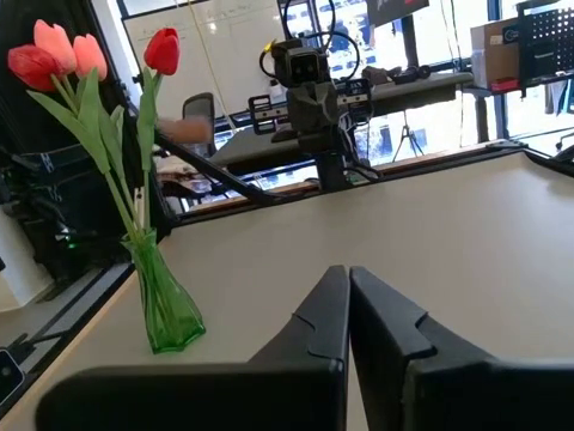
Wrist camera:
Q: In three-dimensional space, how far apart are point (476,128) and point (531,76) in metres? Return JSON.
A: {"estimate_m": 0.55}
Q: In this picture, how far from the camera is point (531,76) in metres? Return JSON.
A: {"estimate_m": 2.03}
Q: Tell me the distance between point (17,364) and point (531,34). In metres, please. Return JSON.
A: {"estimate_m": 2.48}
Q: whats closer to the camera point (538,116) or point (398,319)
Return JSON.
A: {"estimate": "point (398,319)"}
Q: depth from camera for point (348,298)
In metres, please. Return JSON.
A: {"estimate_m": 0.08}
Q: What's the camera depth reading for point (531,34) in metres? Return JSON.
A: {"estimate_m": 1.96}
